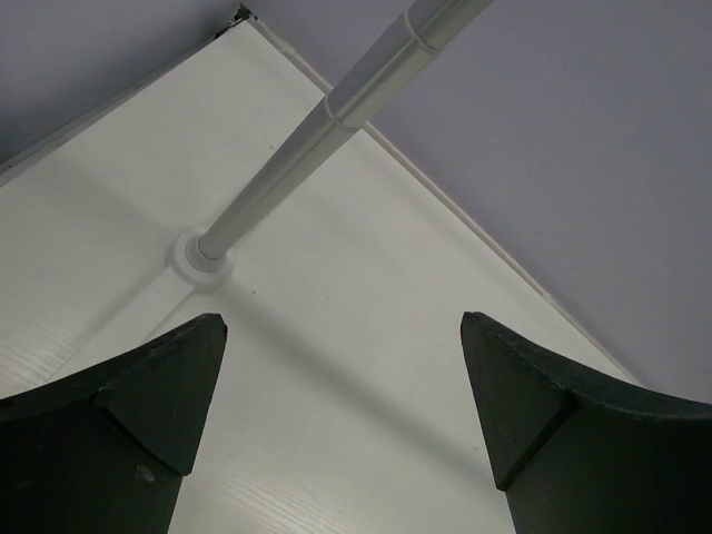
Prompt: Tell me how far into the scene the spot at x=236, y=463 sits, measured from the camera. Roughly is fine.
Response: Around 0.37 metres.

Prompt: Compared with the spot at x=388, y=488, is the spot at x=139, y=515 farther from the camera?
Response: No.

Prompt: Please report the distance between the lens and the spot at x=391, y=260. Roughly is fine.
Response: 0.54 metres or so.

Prompt: At what distance from the camera does the spot at x=678, y=326 appear? Roughly is fine.
Response: 0.64 metres from the camera.

Prompt: Any idea how far the spot at x=236, y=463 is from the spot at x=388, y=488? Roughly is fine.
Response: 0.16 metres or so.

Prompt: How far away from the viewer does the spot at x=465, y=260 sit? Roughly is fine.
Response: Depth: 0.61 metres.

Prompt: How far away does the spot at x=106, y=292 sit from the point where this was shot? Roughly is fine.
Response: Close to 0.36 metres.

